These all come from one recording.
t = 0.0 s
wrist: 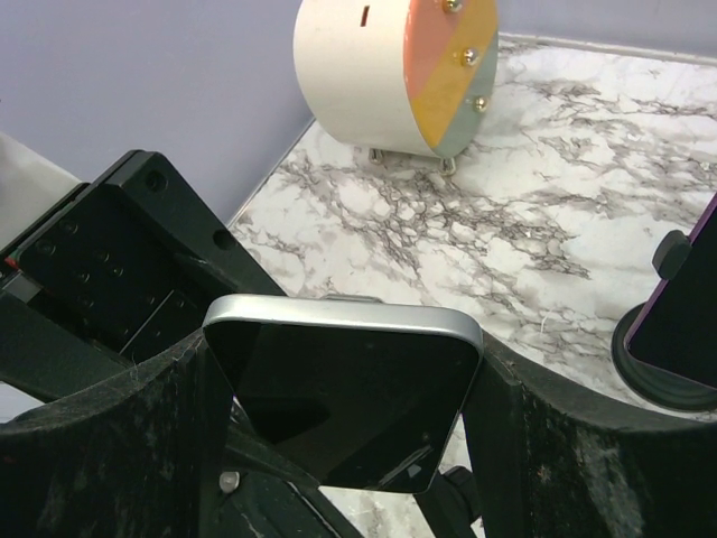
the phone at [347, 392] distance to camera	120 mm.
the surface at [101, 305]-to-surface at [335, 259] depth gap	490 mm.
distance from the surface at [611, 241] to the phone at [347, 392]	484 mm.
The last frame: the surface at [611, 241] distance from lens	501 mm.
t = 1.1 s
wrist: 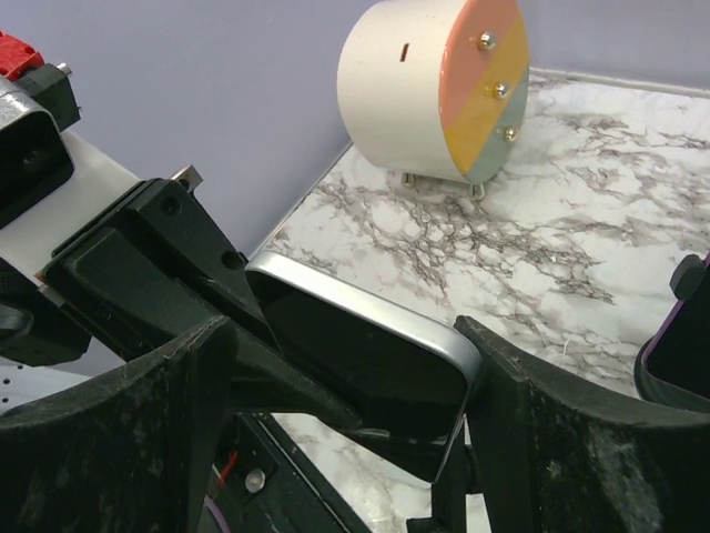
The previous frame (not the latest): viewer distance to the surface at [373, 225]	652 mm.
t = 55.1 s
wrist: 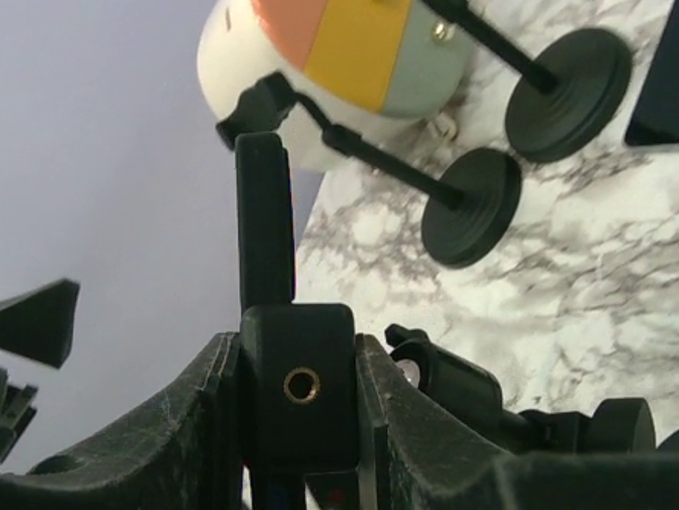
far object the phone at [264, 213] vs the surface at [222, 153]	The surface at [222, 153].
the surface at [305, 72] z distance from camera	516 mm.
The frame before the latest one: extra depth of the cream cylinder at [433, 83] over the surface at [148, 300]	326 mm.
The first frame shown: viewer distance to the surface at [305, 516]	506 mm.
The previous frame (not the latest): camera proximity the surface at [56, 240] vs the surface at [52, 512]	The surface at [52, 512].
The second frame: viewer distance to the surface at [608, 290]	509 mm.
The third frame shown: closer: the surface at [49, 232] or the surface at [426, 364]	The surface at [426, 364].
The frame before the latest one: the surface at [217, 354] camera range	131 mm.
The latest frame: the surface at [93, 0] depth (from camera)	804 mm.
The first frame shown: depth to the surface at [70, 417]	69 mm.
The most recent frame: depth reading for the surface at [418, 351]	161 mm.
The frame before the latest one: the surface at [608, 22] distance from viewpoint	608 mm.
